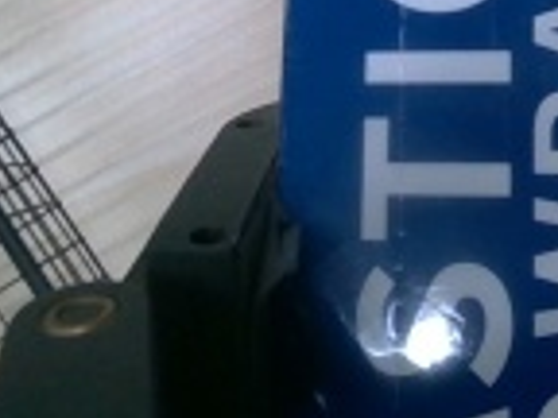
[request] How far back from the lens is the box located at (513, 32) (cm)? Tell me briefly.
[reply] About 7.8 cm.
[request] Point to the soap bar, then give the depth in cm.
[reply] The camera can't see the soap bar from here.
[request] Tell me how far it is between pixel (432, 129) and pixel (482, 257). (Unit: cm) Tell me briefly.
[reply] About 1.3 cm.
